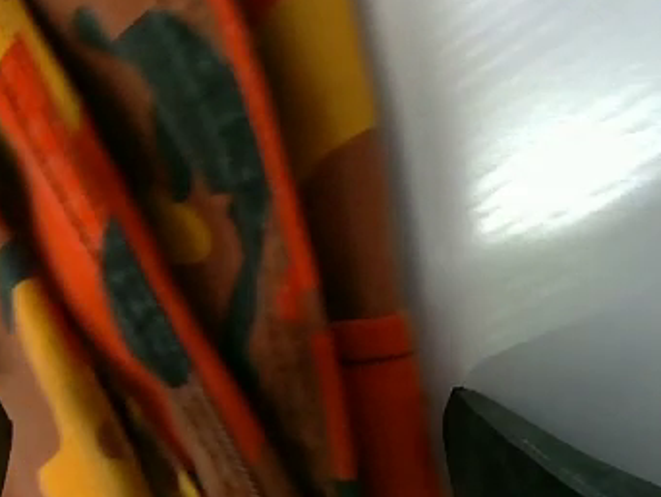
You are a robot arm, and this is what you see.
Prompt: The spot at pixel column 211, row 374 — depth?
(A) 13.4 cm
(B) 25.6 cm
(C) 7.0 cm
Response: (A) 13.4 cm

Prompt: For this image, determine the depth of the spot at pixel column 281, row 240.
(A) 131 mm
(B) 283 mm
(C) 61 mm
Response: (A) 131 mm

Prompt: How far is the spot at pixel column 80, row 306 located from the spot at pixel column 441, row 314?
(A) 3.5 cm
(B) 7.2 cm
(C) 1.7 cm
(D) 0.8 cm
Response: (B) 7.2 cm

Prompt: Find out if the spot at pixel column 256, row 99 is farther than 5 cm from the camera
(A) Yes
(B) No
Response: (A) Yes

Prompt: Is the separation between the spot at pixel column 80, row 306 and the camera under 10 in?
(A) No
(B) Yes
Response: (B) Yes

